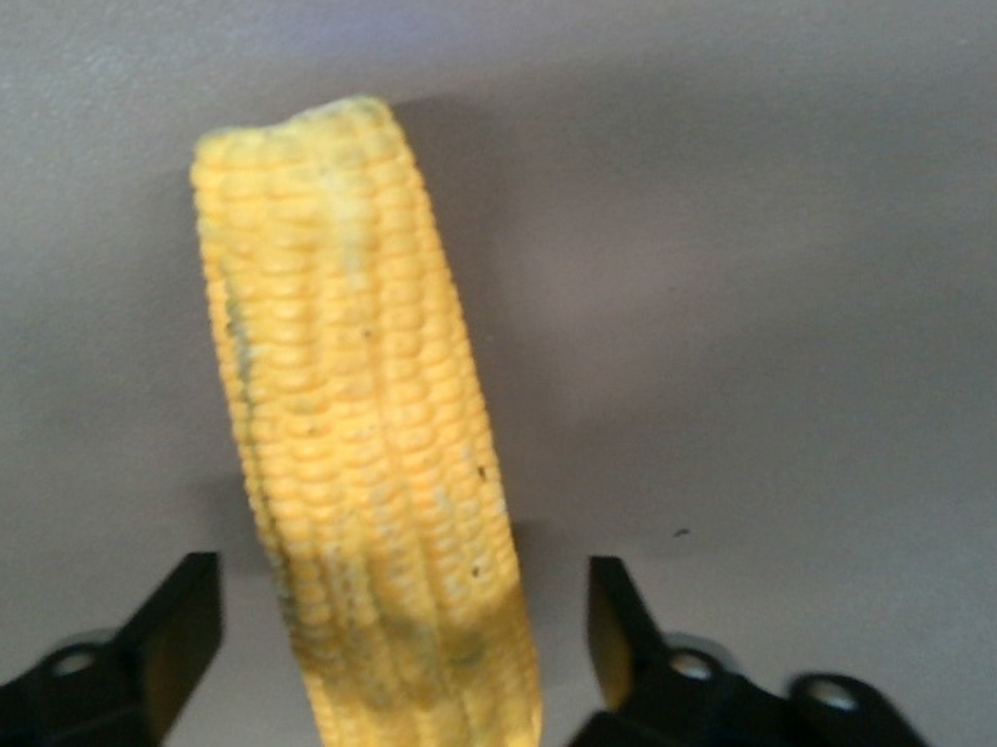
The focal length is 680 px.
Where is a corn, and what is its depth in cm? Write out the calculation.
Position in the image: (358, 416)
Edge pixels: (243, 466), (487, 412)
Size in pixels = sqrt((487 - 243)^2 + (466 - 412)^2) = 250 px
Physical size: about 4.9 cm
Depth = focal length * physical size / size in pixels = 680 * 4.9 / 250 = 13.3 cm
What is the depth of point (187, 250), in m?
0.150
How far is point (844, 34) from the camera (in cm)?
13.7
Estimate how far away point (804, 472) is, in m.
0.171
